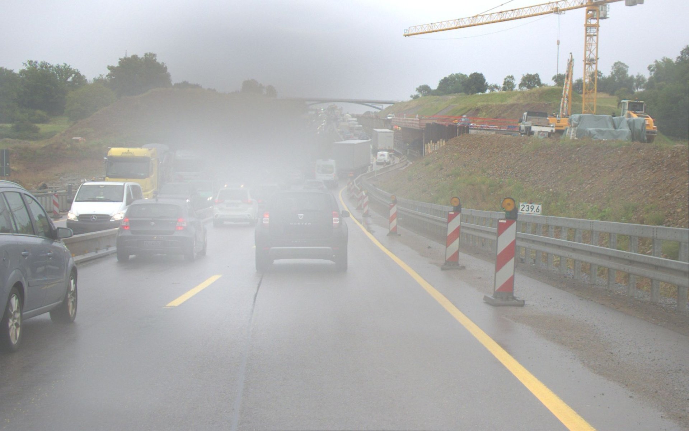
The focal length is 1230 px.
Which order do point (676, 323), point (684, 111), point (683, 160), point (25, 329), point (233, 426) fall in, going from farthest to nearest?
point (683, 160)
point (684, 111)
point (676, 323)
point (25, 329)
point (233, 426)

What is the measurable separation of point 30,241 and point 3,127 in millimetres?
983

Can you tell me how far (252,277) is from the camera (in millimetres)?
22804

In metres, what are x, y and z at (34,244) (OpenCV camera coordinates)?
(-2.65, 0.29, 10.57)

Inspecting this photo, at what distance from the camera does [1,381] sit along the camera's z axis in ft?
33.8

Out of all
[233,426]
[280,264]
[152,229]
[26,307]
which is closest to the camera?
[233,426]

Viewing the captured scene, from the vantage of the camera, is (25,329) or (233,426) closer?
(233,426)

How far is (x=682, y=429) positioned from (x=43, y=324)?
208 inches

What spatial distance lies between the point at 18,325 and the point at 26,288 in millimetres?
1088

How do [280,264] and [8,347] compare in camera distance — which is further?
[280,264]

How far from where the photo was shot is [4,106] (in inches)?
408

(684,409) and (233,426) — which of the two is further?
(684,409)

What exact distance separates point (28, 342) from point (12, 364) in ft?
0.81

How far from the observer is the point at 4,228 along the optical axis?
34.3 feet

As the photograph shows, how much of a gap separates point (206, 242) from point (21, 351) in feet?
52.7

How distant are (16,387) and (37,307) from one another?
72 centimetres

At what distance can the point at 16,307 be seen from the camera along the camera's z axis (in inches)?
412

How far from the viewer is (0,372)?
1030cm

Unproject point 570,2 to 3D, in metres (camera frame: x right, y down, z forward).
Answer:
(3.13, -2.85, 16.87)

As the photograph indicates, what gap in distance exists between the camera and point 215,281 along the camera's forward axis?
21075 millimetres

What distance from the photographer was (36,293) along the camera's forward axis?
11112 mm

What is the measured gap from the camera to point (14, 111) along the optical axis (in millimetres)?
10365

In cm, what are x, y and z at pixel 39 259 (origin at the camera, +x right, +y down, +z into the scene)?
(-257, 41, 1042)
